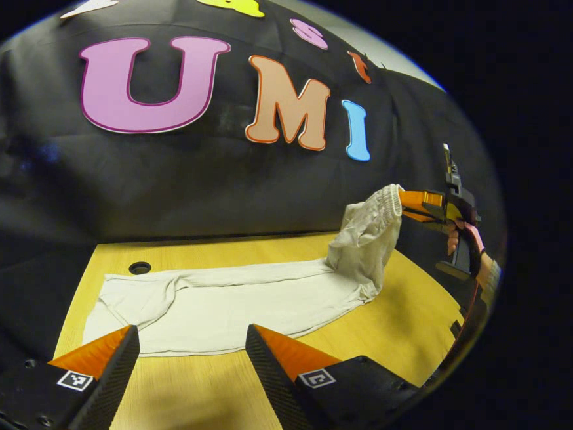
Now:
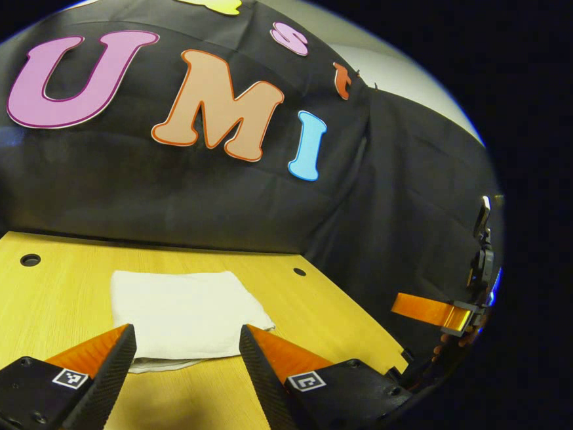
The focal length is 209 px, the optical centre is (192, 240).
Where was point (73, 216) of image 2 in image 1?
[176, 218]
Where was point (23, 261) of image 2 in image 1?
[132, 270]
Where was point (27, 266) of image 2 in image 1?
[139, 275]
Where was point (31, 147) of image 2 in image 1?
[127, 154]
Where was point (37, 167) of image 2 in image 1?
[133, 173]
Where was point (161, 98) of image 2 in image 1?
[243, 100]
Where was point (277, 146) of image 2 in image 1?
[334, 133]
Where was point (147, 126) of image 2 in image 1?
[238, 127]
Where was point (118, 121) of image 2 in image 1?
[210, 124]
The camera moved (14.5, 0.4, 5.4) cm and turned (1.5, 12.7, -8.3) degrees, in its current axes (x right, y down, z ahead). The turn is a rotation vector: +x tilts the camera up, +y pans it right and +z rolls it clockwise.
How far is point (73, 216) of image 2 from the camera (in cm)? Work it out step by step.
Same point in image 1: (176, 218)
Lens distortion: too large to triangulate
Estimated depth ≈ 44.7 cm
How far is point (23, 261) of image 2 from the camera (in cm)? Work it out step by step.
Same point in image 1: (132, 270)
Lens distortion: too large to triangulate
Estimated depth ≈ 37.9 cm
